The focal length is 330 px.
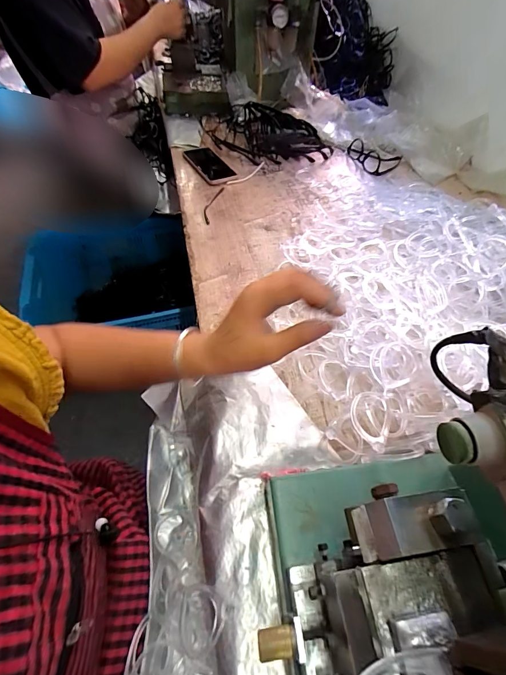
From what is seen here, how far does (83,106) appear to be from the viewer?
39.95 inches

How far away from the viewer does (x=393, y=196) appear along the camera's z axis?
0.792 meters

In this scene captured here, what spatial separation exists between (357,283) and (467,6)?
4.570ft

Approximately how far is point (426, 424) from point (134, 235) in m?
1.398

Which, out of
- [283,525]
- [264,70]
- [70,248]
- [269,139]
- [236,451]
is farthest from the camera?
[70,248]

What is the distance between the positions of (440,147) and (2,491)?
127.6 cm

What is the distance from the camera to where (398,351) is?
46.3 cm

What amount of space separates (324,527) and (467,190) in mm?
991

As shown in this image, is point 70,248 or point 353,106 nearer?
point 353,106

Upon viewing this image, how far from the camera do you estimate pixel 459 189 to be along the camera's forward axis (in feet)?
2.930

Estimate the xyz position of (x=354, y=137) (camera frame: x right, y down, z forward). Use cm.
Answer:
(32.7, -64.5, 100.7)

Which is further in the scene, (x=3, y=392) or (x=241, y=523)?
(x=241, y=523)

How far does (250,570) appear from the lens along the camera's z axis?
364 millimetres

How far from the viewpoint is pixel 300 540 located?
343 millimetres

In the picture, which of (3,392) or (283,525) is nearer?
(3,392)

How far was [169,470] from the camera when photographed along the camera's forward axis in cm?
55.0

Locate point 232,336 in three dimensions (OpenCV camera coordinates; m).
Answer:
(-0.017, -0.002, 0.308)

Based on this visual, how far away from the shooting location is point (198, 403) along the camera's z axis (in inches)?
19.01

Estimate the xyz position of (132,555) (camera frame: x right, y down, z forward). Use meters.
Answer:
(-0.141, 0.256, 0.423)

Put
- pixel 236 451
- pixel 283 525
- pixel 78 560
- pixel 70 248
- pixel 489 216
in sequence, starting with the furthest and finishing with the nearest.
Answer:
pixel 70 248 > pixel 489 216 > pixel 236 451 > pixel 283 525 > pixel 78 560

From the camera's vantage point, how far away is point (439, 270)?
0.585 metres

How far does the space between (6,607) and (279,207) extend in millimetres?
777

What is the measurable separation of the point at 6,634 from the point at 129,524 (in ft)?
0.810
